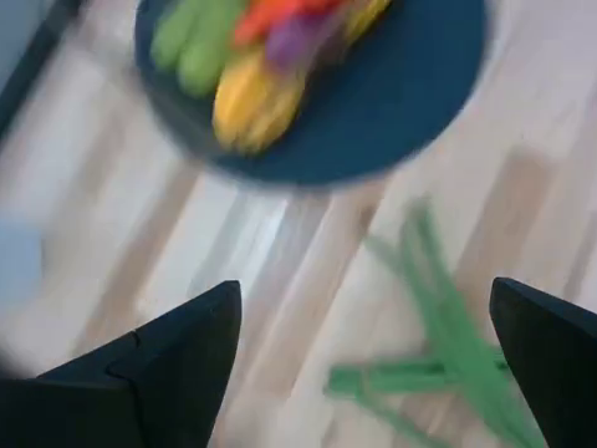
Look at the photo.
Input: I'd like to know the vertical offset, gripper frame, from my fingers' line to the beans seen at (x=449, y=362). Use cm. Roughly is fine. Return JSON. Use signs: + is down.
Output: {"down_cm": 17}
Input: How far forward is the beans seen at (x=449, y=362), measured from the fingertips along where the gripper points in cm? Roughly is fine. Return JSON.
Output: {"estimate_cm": 19}
Input: In this picture, the beans seen at (x=449, y=362) is left of the gripper or right? Return JSON.
Output: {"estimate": "right"}
